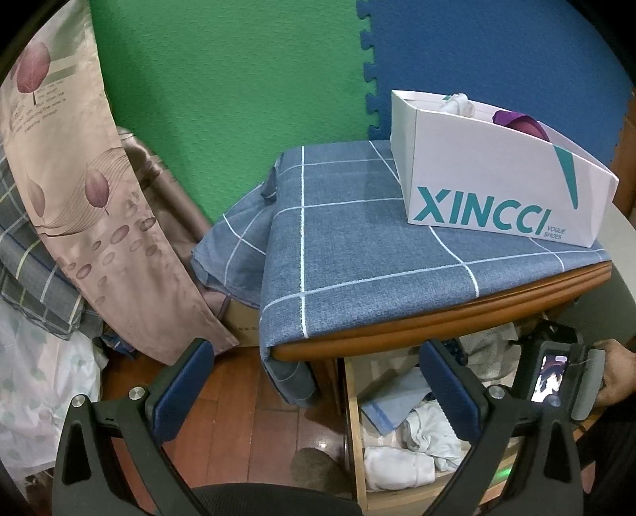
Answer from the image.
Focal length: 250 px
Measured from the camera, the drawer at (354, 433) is 23.5 centimeters away.
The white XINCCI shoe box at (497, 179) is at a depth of 16.7 centimeters.
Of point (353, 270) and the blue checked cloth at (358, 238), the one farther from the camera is the blue checked cloth at (358, 238).
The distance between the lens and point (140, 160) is 44.8 centimeters.
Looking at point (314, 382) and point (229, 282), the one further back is point (229, 282).
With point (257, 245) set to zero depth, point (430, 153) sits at -27.6 centimeters.
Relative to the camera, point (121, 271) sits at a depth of 40.9 centimeters.
